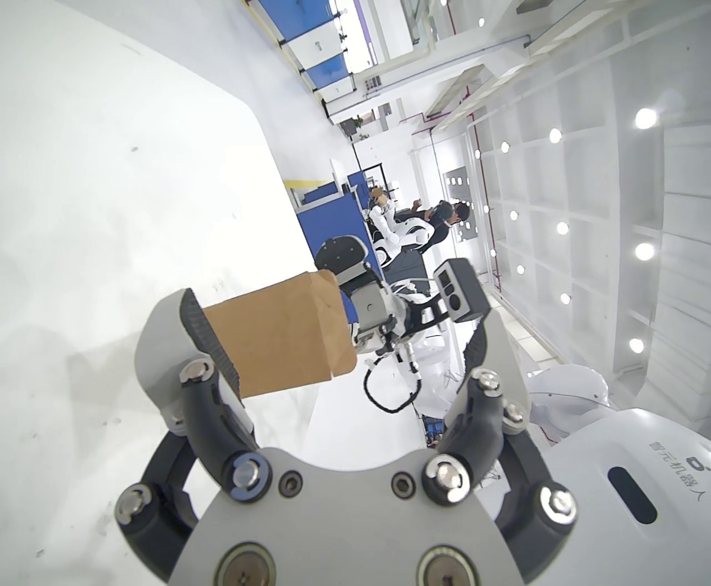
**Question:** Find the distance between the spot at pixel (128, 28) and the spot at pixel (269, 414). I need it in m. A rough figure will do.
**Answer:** 1.86

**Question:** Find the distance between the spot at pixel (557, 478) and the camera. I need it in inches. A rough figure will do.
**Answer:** 13

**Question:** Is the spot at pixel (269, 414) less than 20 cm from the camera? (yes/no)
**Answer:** No

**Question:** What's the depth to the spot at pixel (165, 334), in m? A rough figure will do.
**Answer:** 0.08

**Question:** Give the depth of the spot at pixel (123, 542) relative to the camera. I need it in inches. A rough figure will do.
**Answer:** 6

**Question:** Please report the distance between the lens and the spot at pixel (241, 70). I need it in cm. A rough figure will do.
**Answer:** 231

